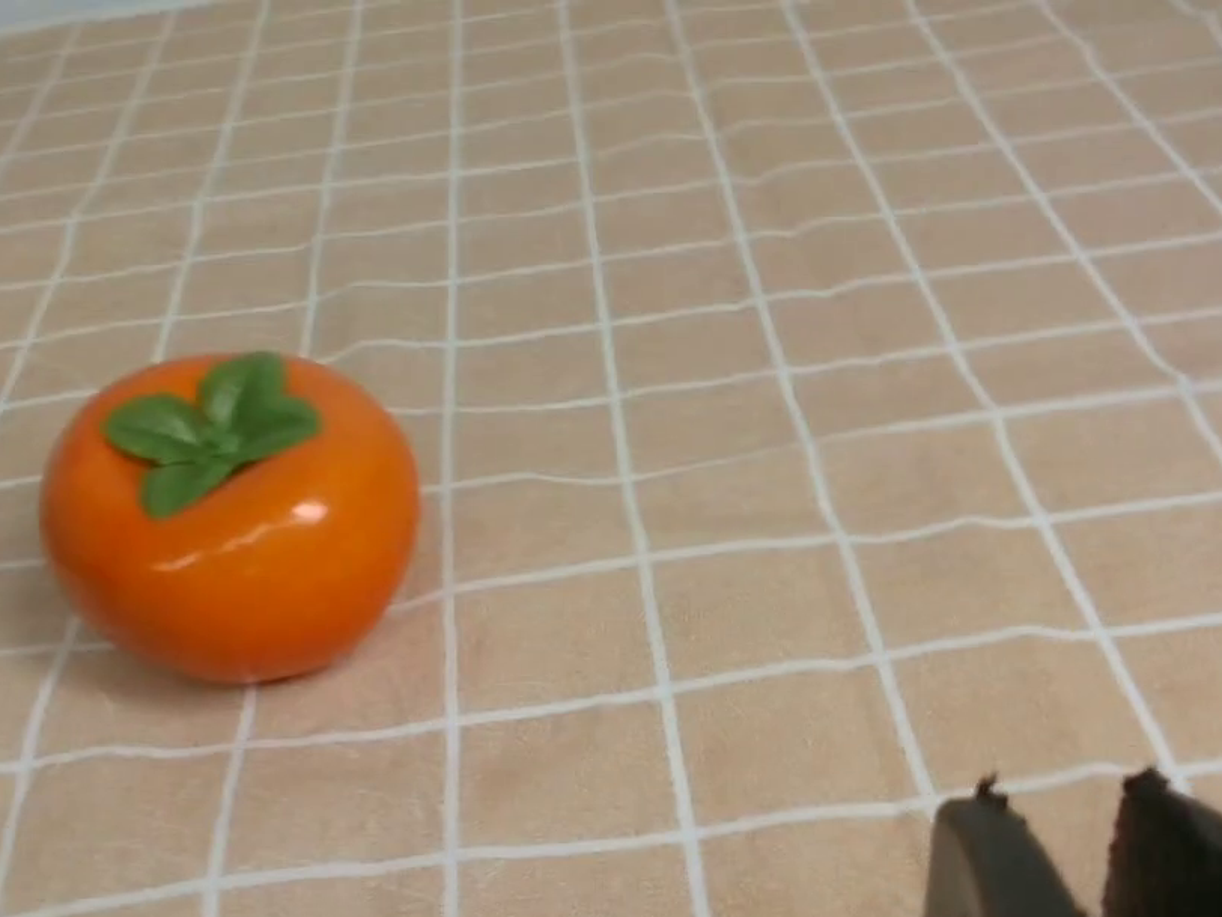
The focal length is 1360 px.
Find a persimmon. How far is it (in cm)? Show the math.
Location: (232, 506)
Opposite edges: (40, 530), (419, 507)
Apparent size = √((419 − 40)² + (530 − 507)²) = 380 px
Actual size ≈ 8.3 cm
Distance from the camera = focal length × actual size ÷ apparent size = 1360 × 8.3 ÷ 380 = 29.7 cm
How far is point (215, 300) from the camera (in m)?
0.464
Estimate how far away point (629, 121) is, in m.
0.517
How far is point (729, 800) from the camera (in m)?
0.275
